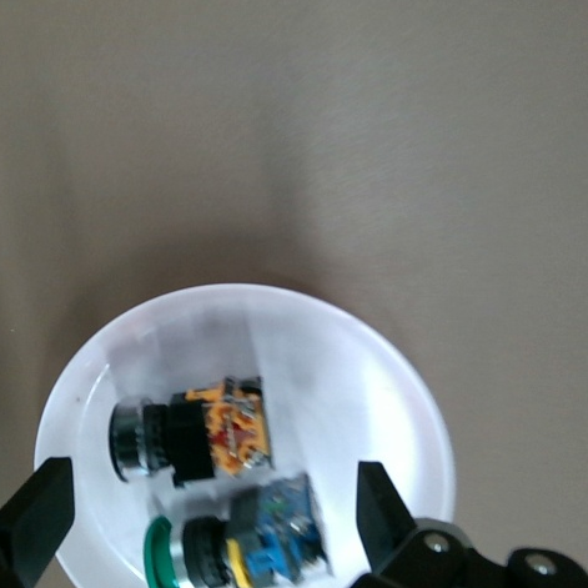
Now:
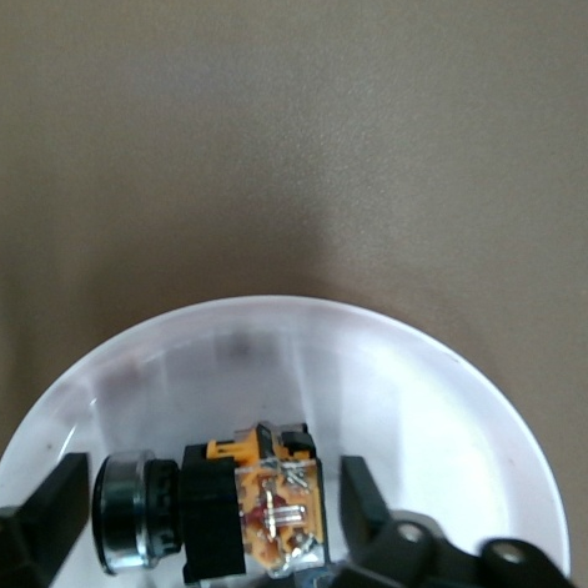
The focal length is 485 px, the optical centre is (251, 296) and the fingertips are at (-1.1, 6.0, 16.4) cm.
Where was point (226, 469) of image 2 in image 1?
[198, 405]
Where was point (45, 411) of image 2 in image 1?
[72, 374]
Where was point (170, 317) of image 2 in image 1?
[158, 301]
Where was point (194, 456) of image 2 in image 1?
[177, 399]
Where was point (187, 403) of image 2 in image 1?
[174, 363]
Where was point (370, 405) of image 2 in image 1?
[306, 361]
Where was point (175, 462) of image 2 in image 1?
[164, 404]
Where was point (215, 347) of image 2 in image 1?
[193, 323]
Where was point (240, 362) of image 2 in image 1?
[211, 333]
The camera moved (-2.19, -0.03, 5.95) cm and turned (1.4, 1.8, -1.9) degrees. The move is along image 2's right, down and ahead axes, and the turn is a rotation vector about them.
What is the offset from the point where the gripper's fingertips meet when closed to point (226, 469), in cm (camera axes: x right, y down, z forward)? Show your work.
In image 1: (198, 405)
Lens distortion: small
Without the rotation = (198, 405) rotated by (-1.4, -1.8, 1.9) degrees = (178, 416)
Shift in y = 416 - 469 = -53 px
Pixels from centre = 416 - 296 = 120 px
Depth = (focal length × move down - pixels from centre × move ahead) / shift = (485 × (-0.03) - 120 × 5.95) / (-53) = (-14.55 - 714) / (-53) = -728.55 / (-53) = 13.7 cm
Right of the camera = (x - centre x) × depth / focal length = (226 - 251) × 13.7 / 485 = -0.7 cm
Down from the camera = (y - centre y) × depth / focal length = (469 - 296) × 13.7 / 485 = 4.9 cm
From the fingertips = (right, down, depth) - fingertips = (-0.7, 4.9, 13.7) - (-1.1, 6.0, 16.4) = (0.4, -1.1, -2.7) cm
If I closed now, would that point be between the fingertips? maybe
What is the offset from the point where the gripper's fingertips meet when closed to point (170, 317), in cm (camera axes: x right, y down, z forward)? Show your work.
In image 1: (158, 301)
Lens distortion: small
Without the rotation = (158, 301) rotated by (-1.4, -1.8, 1.9) degrees = (142, 310)
Shift in x = 142 - 170 = -28 px
Pixels from centre = 142 - 251 = -109 px
Depth = (focal length × move right - pixels from centre × move ahead) / shift = (485 × (-2.19) - (-109) × 5.95) / (-28) = (-1062.15 - (-648.55)) / (-28) = -413.6 / (-28) = 14.8 cm
Right of the camera = (x - centre x) × depth / focal length = (170 - 251) × 14.8 / 485 = -2.5 cm
Down from the camera = (y - centre y) × depth / focal length = (317 - 296) × 14.8 / 485 = 0.6 cm
From the fingertips = (right, down, depth) - fingertips = (-2.5, 0.6, 14.8) - (-1.1, 6.0, 16.4) = (-1.4, -5.4, -1.6) cm
If I closed now, would that point be between the fingertips? no
